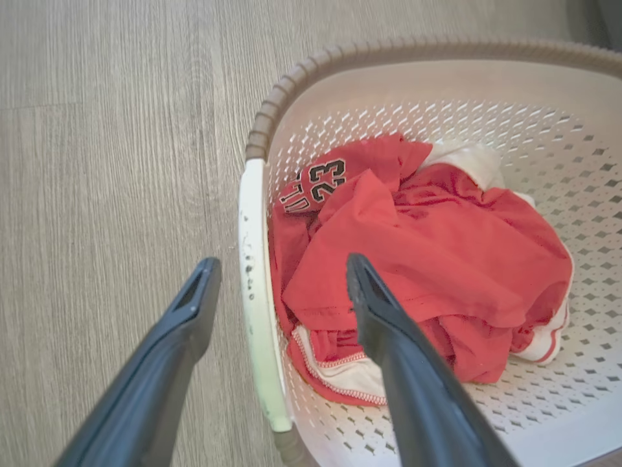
Say the depth of the spot at pixel (560, 396). -> 22.6cm
Say the depth of the spot at pixel (332, 279). -> 22.8cm
Say the depth of the spot at pixel (129, 166). -> 29.2cm
Say the depth of the spot at pixel (122, 261). -> 27.1cm
Say the depth of the spot at pixel (406, 368). -> 6.9cm
Say the depth of the spot at pixel (292, 216). -> 25.7cm
